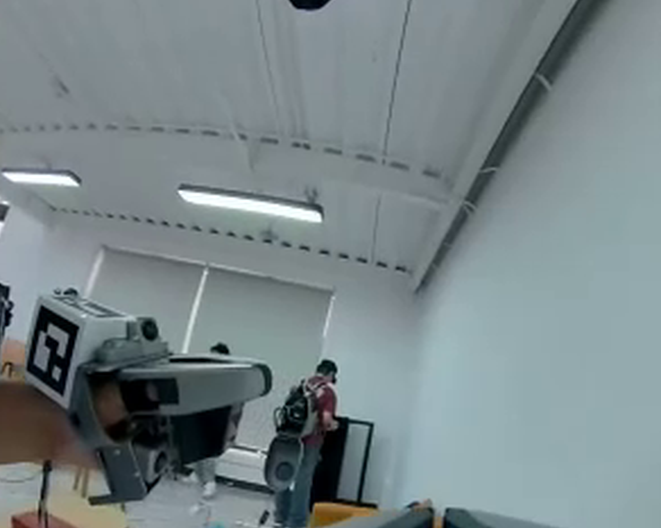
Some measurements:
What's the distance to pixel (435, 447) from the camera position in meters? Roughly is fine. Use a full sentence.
From the viewpoint of this photo, pixel (435, 447) is 1.7 m away.
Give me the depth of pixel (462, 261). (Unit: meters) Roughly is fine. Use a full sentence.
The camera sees pixel (462, 261) at a depth of 2.2 m.
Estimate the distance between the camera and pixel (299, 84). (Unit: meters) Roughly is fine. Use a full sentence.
The camera depth at pixel (299, 84) is 2.0 m.
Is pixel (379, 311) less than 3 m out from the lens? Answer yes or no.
No
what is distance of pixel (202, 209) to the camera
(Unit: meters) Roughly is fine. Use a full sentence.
The camera is separated from pixel (202, 209) by 3.8 m.
